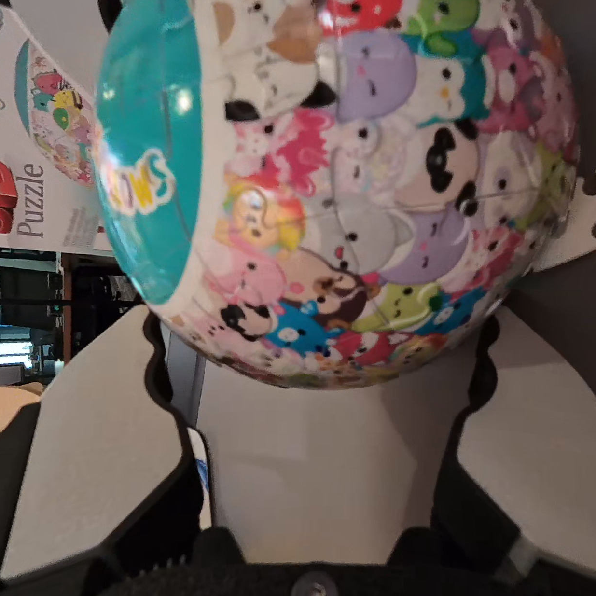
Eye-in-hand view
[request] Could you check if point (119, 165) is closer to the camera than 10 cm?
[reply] Yes
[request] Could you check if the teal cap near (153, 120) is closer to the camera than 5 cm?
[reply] No
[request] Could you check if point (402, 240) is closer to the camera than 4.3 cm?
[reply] No
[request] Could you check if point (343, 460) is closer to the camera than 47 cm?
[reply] Yes
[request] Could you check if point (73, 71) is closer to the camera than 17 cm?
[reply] Yes
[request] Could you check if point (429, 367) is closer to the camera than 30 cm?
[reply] Yes
